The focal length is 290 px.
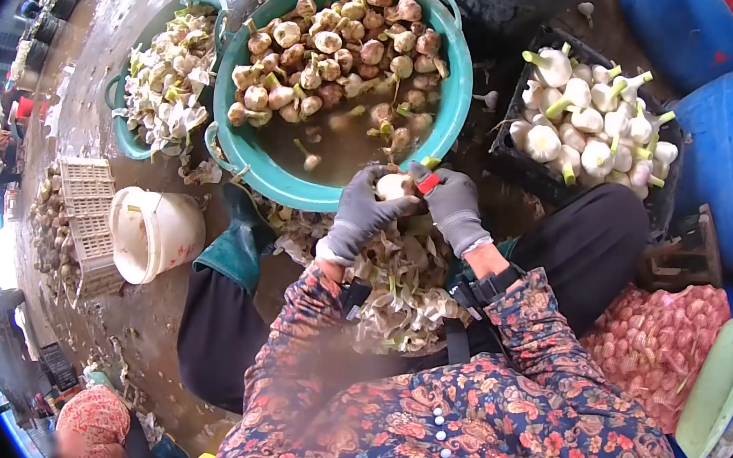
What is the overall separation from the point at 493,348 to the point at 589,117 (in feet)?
1.374

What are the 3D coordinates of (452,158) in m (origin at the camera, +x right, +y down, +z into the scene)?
(0.199, -0.162, 0.631)

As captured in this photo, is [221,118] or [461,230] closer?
[461,230]

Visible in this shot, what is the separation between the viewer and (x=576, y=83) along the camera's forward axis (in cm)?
34.6

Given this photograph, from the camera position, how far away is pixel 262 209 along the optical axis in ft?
2.337

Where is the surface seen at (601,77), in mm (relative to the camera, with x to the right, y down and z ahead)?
(446, -288, 351)

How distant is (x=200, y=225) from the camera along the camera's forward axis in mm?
741

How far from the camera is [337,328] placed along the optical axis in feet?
2.247

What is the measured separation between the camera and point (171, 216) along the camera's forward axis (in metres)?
0.603

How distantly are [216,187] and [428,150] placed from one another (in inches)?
22.78

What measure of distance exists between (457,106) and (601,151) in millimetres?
277

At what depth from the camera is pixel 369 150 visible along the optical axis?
21.90 inches

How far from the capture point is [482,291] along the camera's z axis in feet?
1.120

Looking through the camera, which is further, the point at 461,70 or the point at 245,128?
the point at 245,128

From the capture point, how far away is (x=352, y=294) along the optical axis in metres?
0.396

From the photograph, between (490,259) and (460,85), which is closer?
(490,259)

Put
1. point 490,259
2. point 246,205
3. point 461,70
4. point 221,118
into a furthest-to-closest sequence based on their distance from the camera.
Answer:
point 246,205, point 221,118, point 461,70, point 490,259

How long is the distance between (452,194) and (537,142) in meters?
0.207

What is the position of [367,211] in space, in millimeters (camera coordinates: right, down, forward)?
(2, -22, 371)

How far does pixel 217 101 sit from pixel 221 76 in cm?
6.3

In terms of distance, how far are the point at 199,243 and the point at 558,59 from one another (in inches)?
38.23

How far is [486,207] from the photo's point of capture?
0.634m

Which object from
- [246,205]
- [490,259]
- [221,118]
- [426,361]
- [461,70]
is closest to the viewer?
[490,259]
